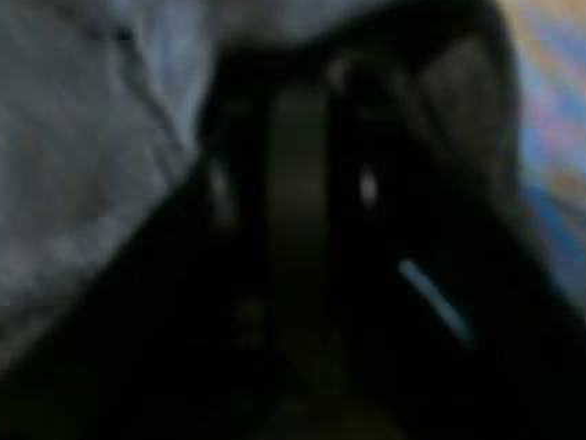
Q: Depth reading at pixel (x=297, y=292)? In cm, please. Answer in JSON.
A: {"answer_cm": 9.2}
Q: distance from camera to pixel (x=543, y=75)? In cm, please. Answer in JSON.
A: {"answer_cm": 19.4}
Q: How far away does pixel (x=575, y=75) sit from the point where this was shot? In cm, please. Answer in JSON.
A: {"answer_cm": 19.4}
Q: How far does the camera sit from pixel (x=583, y=163)? In cm, please. Answer in JSON.
A: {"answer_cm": 18.5}
Q: What is the true 3D distance from pixel (x=583, y=163) to pixel (x=575, y=75)? In cm, please. Answer in JSON.
A: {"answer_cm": 2.5}
